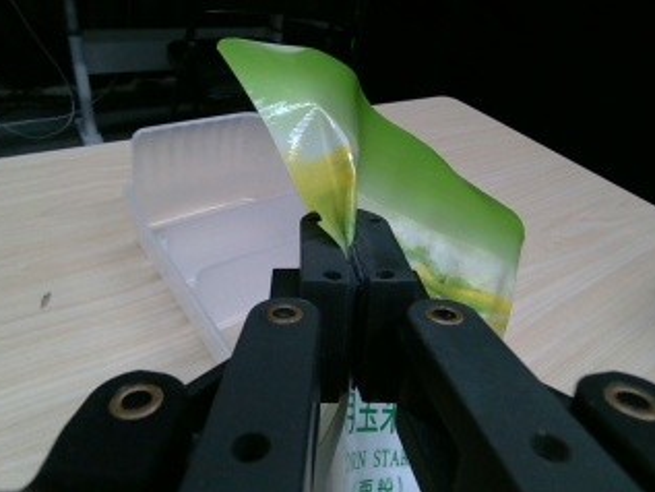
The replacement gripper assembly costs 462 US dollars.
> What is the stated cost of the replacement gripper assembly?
The stated cost of the replacement gripper assembly is 462 US dollars.
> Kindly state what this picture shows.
The picture shows a black gripper grasping a green and white packet in front of a translucent plastic tray on a wooden table.
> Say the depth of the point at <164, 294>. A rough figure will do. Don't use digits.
Thirty-four centimetres.
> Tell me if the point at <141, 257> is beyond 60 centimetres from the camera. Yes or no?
No.
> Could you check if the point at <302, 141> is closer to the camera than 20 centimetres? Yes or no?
Yes.
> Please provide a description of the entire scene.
A black robotic gripper holds a green, yellow and white plastic packet above a light wooden table. A translucent plastic tray rests on the table behind the packet. The background is dark, with a pale table leg and a cable visible at the upper left.
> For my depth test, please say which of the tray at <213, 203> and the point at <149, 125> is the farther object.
The point at <149, 125>.
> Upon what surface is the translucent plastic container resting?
The translucent plastic container is resting on a light wooden table.
